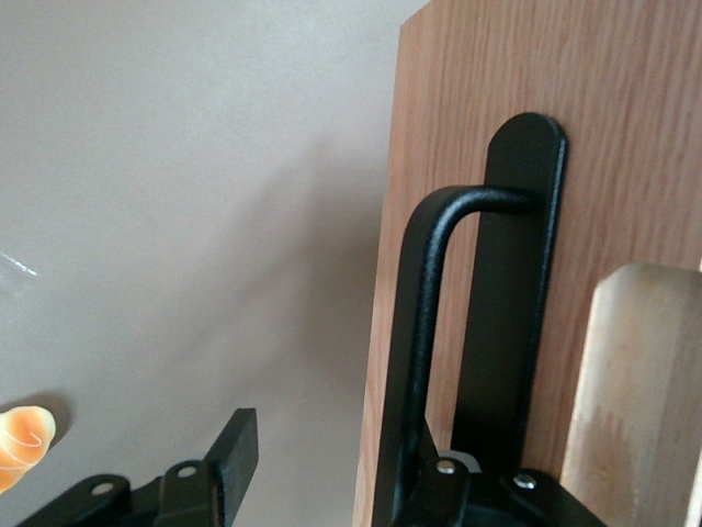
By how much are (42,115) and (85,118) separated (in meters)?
0.03

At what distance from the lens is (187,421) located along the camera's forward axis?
1.176 ft

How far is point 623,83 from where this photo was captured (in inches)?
3.75

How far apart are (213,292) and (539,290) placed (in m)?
0.28

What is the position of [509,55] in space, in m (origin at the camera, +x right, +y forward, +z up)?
(0.047, 0.128, 0.065)

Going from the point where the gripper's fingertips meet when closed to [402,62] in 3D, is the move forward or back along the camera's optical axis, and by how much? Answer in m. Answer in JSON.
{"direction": "forward", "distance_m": 0.028}

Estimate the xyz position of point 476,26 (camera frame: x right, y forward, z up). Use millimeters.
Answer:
(41, 142, 81)

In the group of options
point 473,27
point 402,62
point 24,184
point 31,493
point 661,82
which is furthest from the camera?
point 31,493

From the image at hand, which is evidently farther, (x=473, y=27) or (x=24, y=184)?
(x=24, y=184)

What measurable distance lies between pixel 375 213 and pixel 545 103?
268 mm

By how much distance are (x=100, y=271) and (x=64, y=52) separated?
0.15 metres

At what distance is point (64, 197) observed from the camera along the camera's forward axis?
11.76 inches

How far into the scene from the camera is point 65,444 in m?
0.33

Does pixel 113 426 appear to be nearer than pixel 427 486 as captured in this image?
No

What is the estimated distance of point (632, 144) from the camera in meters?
0.09

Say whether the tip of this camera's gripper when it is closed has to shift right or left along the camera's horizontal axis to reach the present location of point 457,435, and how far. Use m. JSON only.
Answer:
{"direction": "right", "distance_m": 0.046}

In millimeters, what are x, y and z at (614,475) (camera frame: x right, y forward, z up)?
(63, 102, -50)

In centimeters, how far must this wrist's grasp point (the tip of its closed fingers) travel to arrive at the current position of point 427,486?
7.1

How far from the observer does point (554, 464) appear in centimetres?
11.0

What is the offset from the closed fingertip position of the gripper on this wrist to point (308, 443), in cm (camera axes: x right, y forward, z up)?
(-3.1, 23.7, -11.1)

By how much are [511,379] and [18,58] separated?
34.9 centimetres

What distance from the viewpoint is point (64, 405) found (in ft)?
1.06

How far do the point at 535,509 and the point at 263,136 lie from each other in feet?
1.02

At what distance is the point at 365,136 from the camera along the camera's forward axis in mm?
365

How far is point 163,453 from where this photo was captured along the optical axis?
14.06 inches

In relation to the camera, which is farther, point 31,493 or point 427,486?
point 31,493

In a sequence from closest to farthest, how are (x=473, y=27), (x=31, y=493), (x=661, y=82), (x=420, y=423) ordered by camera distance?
(x=661, y=82), (x=420, y=423), (x=473, y=27), (x=31, y=493)
